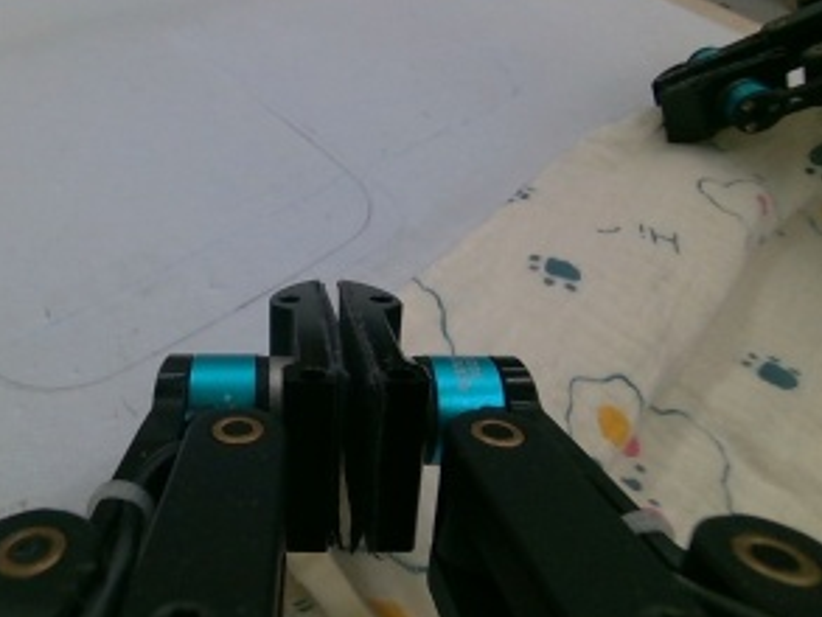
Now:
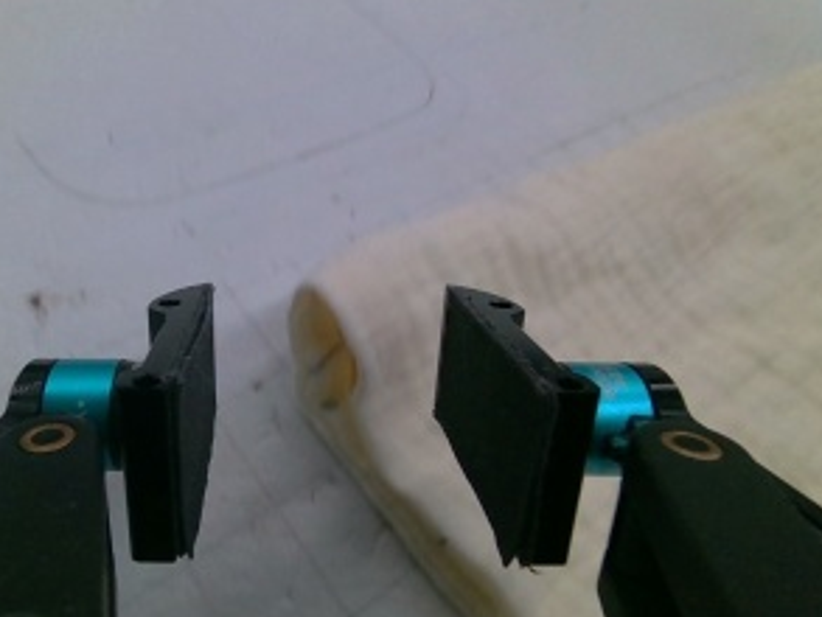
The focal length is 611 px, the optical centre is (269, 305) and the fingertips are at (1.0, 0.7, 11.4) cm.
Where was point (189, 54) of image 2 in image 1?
[122, 201]
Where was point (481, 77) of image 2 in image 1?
[416, 188]
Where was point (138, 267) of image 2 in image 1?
[82, 462]
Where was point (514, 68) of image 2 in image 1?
[449, 174]
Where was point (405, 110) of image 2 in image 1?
[343, 238]
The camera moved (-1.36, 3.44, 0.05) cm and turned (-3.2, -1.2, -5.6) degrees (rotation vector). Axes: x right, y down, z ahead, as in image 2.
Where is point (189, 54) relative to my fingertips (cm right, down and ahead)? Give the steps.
Match in image 1: (122, 201)
Lens distortion: small
Without the rotation = (122, 201) rotated by (3.2, 1.2, 5.6) degrees = (146, 153)
Parallax in y = 153 − 54 = 99 px
Pixels from centre = 153 − 305 = -152 px
Depth = (focal length × move down − pixels from centre × move ahead) ÷ parallax = (611 × 3.44 − (-152) × 0.05) ÷ 99 = (2101.84 − (-7.6)) ÷ 99 = 2109.44 ÷ 99 = 21.3 cm
Right of the camera = (x − centre x) × depth ÷ focal length = (189 − 269) × 21.3 ÷ 611 = -2.8 cm
Down from the camera = (y − centre y) × depth ÷ focal length = (54 − 305) × 21.3 ÷ 611 = -8.8 cm
Offset = (right, down, depth) − fingertips = (-2.8, -8.8, 21.3) − (1.0, 0.7, 11.4) = (-3.8, -9.5, 9.9) cm
Between the fingers? no
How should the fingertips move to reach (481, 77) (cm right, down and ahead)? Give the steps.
Match in image 1: (416, 188)
Lens distortion: small
Without the rotation = (416, 188) rotated by (3.2, 1.2, 5.6) degrees = (444, 167)
Parallax in y = 167 − 77 = 90 px
Pixels from centre = 167 − 305 = -138 px
Depth = (focal length × move down − pixels from centre × move ahead) ÷ parallax = (611 × 3.44 − (-138) × 0.05) ÷ 90 = (2101.84 − (-6.9)) ÷ 90 = 2108.74 ÷ 90 = 23.4 cm
Right of the camera = (x − centre x) × depth ÷ focal length = (481 − 269) × 23.4 ÷ 611 = 8.1 cm
Down from the camera = (y − centre y) × depth ÷ focal length = (77 − 305) × 23.4 ÷ 611 = -8.7 cm
Offset = (right, down, depth) − fingertips = (8.1, -8.7, 23.4) − (1.0, 0.7, 11.4) = (7.1, -9.4, 12.0) cm
Between the fingers? no
